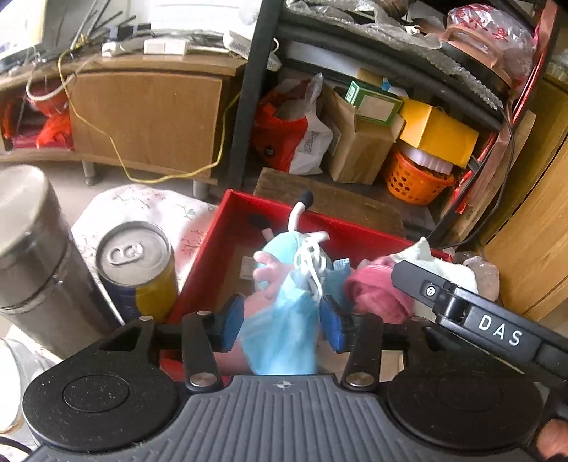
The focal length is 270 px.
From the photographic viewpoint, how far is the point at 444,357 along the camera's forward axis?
6.4cm

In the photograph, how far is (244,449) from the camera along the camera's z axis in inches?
1.52

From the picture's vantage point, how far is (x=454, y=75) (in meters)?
0.357

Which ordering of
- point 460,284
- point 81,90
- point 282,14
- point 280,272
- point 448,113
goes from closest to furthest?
point 280,272
point 460,284
point 282,14
point 81,90
point 448,113

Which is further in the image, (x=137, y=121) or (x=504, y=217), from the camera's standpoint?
(x=504, y=217)

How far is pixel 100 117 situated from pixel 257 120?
1.230 feet

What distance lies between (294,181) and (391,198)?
0.379m

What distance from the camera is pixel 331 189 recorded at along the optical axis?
458 mm

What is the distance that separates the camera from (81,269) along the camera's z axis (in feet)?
0.351

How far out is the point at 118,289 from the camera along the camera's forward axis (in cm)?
13.4

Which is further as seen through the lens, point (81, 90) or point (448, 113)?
point (448, 113)

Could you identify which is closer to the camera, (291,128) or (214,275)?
(214,275)

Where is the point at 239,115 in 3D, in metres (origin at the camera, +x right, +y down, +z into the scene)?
(-0.084, -0.239, 0.469)

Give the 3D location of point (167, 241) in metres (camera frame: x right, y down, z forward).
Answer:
(-0.074, 0.001, 0.159)

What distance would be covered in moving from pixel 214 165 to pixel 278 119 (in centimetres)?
17.1

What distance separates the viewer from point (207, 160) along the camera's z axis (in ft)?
1.789

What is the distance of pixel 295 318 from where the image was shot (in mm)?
162

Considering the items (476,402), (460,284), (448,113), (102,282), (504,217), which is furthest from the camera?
(504,217)

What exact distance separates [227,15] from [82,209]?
68.3 cm

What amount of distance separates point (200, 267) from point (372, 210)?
0.339 meters

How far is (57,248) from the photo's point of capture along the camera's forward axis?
82 mm

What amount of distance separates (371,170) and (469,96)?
33.3 cm

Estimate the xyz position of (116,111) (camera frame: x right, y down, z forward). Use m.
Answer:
(-0.372, -0.285, 0.455)
